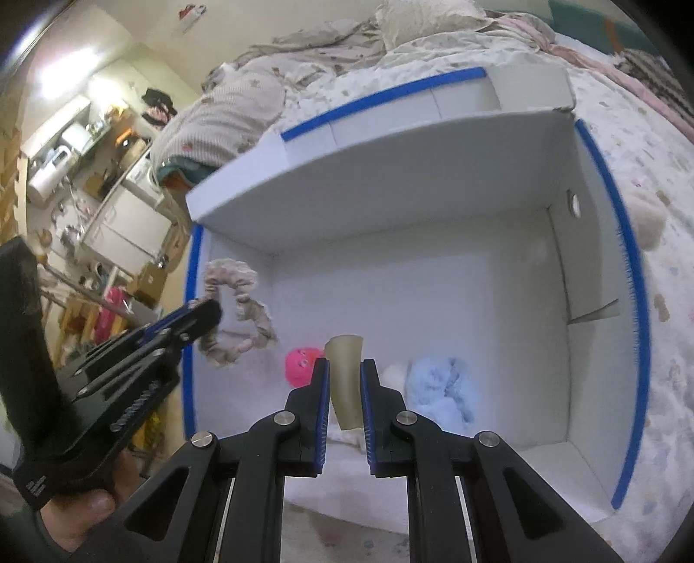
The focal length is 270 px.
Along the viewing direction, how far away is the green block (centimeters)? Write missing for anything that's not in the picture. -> missing
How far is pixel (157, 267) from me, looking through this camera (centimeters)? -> 182.7cm
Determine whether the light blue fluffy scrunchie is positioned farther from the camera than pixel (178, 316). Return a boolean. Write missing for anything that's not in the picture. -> true
